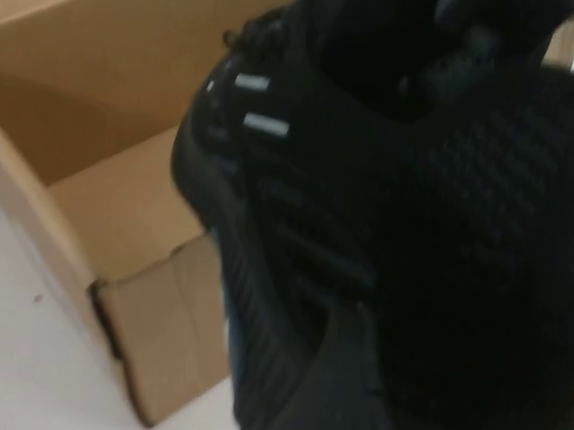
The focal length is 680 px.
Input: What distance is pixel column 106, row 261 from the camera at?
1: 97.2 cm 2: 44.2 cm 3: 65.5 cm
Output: 2
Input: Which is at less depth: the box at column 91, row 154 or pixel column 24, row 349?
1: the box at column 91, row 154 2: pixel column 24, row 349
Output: 2
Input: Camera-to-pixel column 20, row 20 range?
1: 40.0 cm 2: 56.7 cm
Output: 1
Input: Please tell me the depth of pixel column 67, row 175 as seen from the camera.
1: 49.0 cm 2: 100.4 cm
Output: 1
